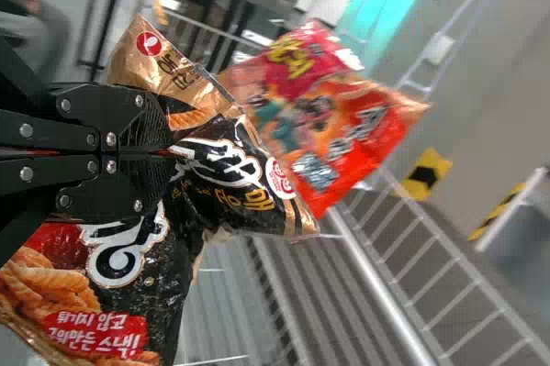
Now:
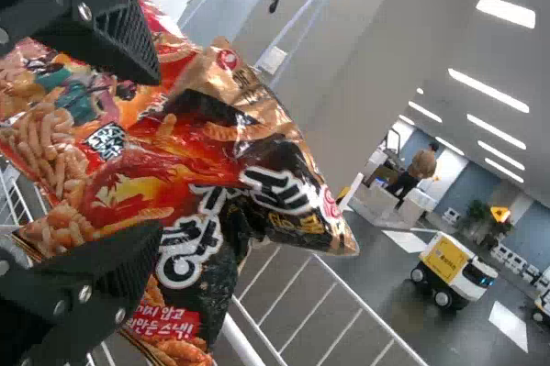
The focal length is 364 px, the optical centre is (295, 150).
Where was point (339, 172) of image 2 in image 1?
[512, 168]
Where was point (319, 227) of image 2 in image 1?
moved
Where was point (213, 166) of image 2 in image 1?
moved
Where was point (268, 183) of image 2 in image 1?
moved
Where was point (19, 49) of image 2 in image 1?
[243, 89]
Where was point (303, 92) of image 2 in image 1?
[472, 82]
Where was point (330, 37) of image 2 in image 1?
[507, 20]
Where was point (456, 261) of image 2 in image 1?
out of view
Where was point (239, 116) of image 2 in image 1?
moved
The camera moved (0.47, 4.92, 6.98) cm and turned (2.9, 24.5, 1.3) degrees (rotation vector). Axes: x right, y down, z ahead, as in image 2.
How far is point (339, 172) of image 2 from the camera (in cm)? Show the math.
In image 1: (512, 168)
Lens distortion: small
Corrected for the turn = (512, 168) rotated by (-2.9, -24.5, -1.3) degrees = (336, 180)
Disparity in y = 180 - 172 = 8 px, too small to triangulate
Estimated depth: about 194.4 cm
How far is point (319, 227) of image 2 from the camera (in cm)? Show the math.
In image 1: it moved, so can't triangulate
Estimated depth: about 23.7 cm
